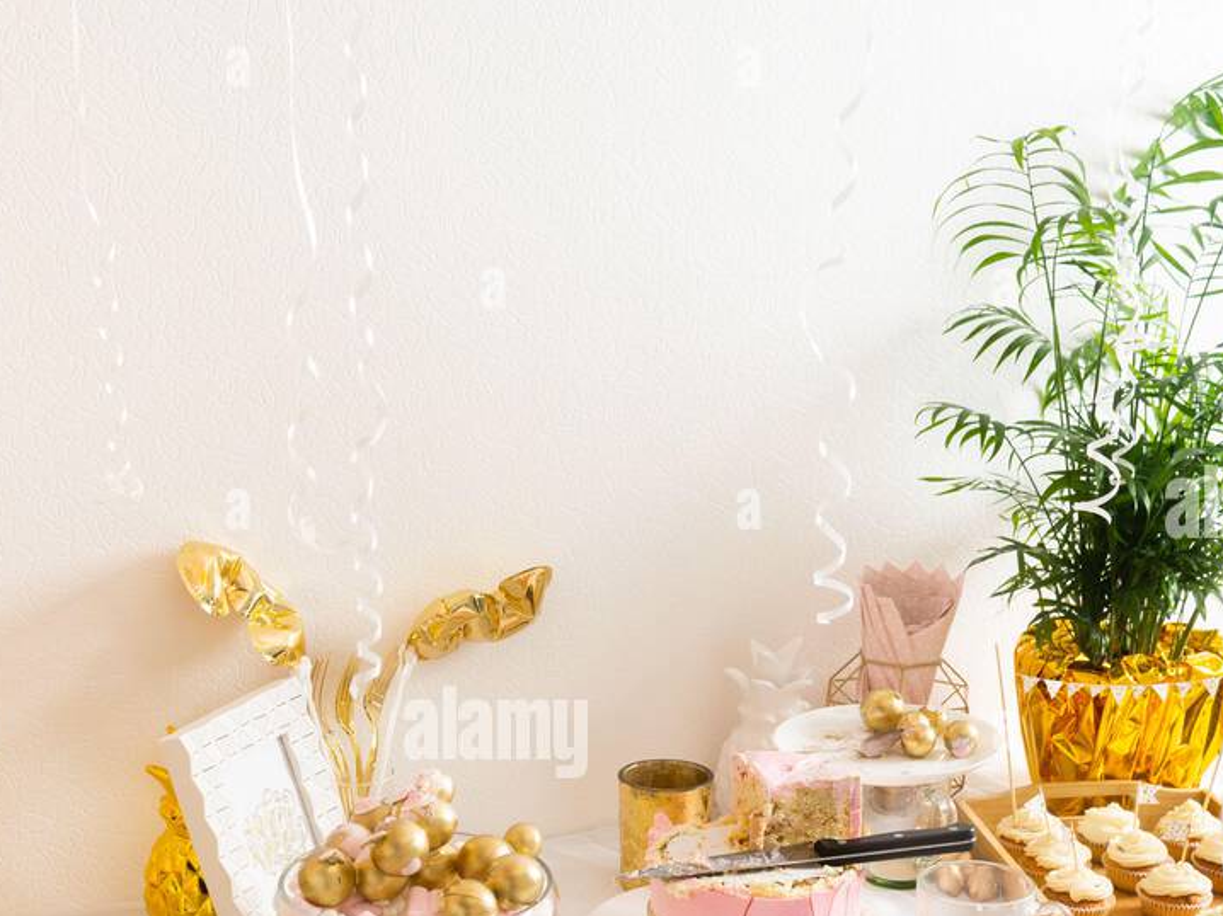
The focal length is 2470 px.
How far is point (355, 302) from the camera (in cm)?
203.9
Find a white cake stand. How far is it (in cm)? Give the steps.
Position in the image: (886, 773)
Edges: (786, 721), (953, 801)
Apparent size = √((953 - 786)² + (801 - 721)²) = 185 px
True size ≈ 15.9 cm
Distance from the camera = focal length × true size / apparent size = 2470 × 15.9 / 185 = 212.3 cm
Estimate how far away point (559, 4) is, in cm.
205.4
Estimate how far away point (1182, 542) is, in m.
2.14
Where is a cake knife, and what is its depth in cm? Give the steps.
Position in the image: (815, 857)
Edges: (620, 879), (970, 838)
Apparent size = √((970 - 620)² + (879 - 838)²) = 352 px
True size ≈ 27.8 cm
Distance from the camera = focal length × true size / apparent size = 2470 × 27.8 / 352 = 195.1 cm
